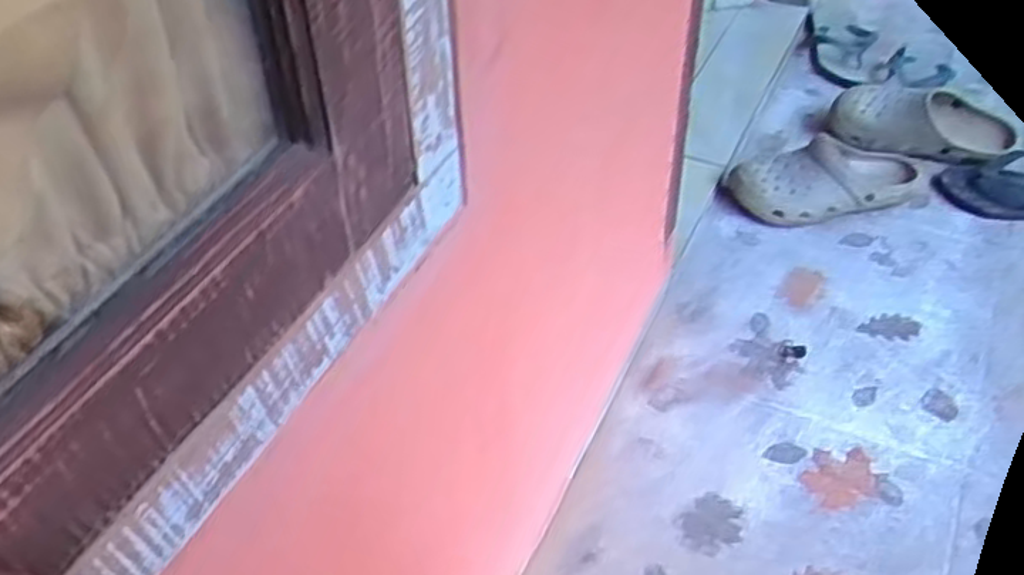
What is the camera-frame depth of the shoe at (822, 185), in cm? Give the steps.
Edge pixels: (735, 201), (913, 160)
True size parallel to the image plane ≈ 25.1 cm
Size in pixels = √((913 − 735)² + (201 − 160)²) = 183 px
Focal length ≈ 960 px
Distance = focal length × true size ÷ size in pixels = 960 × 25.1 ÷ 183 = 131.7 cm
